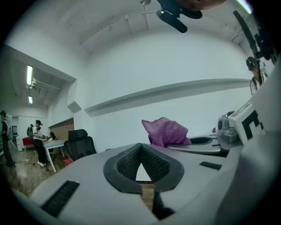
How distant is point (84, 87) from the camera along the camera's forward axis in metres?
1.089

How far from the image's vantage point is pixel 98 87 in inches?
43.02

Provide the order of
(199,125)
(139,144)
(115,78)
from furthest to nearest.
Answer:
(115,78)
(199,125)
(139,144)

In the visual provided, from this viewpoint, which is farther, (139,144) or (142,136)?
(142,136)

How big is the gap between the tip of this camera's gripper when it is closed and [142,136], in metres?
0.921

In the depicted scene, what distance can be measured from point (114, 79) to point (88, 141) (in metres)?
1.215

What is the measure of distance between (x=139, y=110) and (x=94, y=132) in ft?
3.508

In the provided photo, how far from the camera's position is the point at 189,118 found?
2.782 feet

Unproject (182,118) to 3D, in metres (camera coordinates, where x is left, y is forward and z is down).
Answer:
(-0.632, 0.870, 0.104)

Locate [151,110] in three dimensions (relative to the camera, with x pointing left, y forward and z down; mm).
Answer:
(-168, 979, -13)

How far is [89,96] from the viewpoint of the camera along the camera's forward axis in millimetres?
1123

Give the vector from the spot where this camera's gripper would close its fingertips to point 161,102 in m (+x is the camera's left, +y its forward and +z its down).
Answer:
(-0.318, 0.847, -0.179)

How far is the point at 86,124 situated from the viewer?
109.3 centimetres

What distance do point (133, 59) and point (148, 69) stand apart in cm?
38.2

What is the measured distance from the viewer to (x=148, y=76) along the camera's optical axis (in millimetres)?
923

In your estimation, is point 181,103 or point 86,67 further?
point 86,67

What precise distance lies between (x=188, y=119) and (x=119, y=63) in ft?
5.083

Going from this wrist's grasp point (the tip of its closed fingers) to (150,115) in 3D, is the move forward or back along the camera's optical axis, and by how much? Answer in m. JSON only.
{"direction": "forward", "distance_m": 0.862}

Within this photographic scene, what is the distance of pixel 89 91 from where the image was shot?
114.0 cm

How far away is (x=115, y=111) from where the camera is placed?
111.0cm

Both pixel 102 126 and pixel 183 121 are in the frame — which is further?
pixel 102 126

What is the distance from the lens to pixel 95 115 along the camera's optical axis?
4.008ft

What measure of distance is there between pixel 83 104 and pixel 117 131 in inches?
34.22

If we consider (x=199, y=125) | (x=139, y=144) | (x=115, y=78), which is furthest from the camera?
(x=115, y=78)

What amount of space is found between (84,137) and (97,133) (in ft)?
0.895

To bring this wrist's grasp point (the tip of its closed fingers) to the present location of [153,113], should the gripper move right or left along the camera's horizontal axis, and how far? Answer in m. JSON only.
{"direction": "right", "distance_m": 0.197}

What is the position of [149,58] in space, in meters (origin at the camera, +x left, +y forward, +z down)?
(-0.170, 0.954, -0.915)
